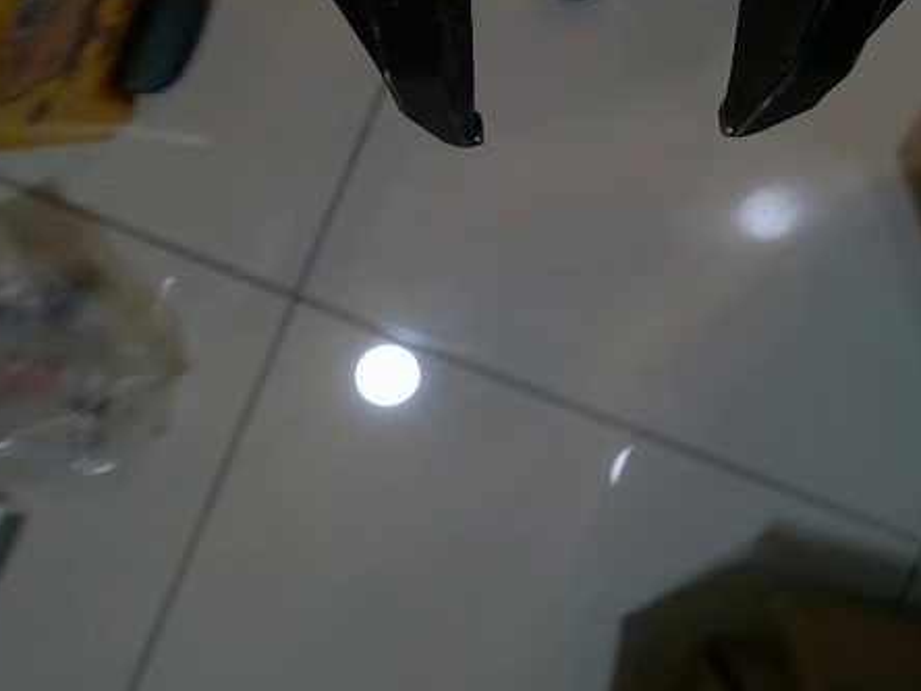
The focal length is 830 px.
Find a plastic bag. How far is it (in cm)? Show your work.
Position in the image: (13, 337)
Opposite edges: (29, 200), (29, 486)
Span in the image = 486 − 200 = 286 px
Actual span ≈ 20.9 cm
Depth = focal length × actual span / span in the image = 830 × 20.9 / 286 = 60.7 cm
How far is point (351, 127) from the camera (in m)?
0.629
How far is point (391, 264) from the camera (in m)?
0.646
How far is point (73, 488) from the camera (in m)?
0.617
